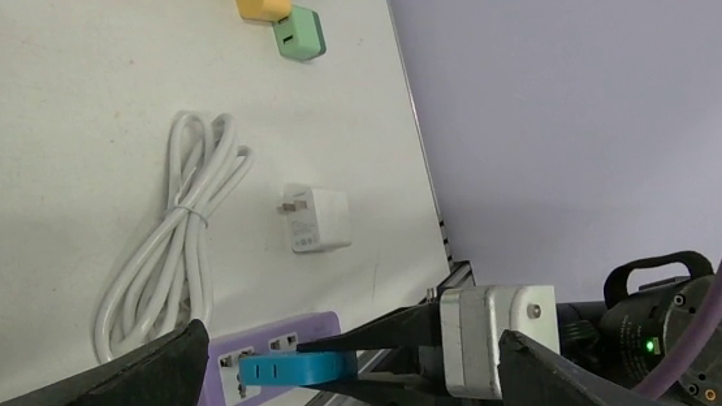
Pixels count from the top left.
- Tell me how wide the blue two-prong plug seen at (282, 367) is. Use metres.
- ~0.018 metres
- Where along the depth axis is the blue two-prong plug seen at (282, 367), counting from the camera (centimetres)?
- ~28.3 centimetres
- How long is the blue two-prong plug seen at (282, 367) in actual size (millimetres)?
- ~69 millimetres
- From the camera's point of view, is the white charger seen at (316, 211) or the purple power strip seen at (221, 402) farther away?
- The white charger
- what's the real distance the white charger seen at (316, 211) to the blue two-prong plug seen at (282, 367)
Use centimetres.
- ~18.8 centimetres
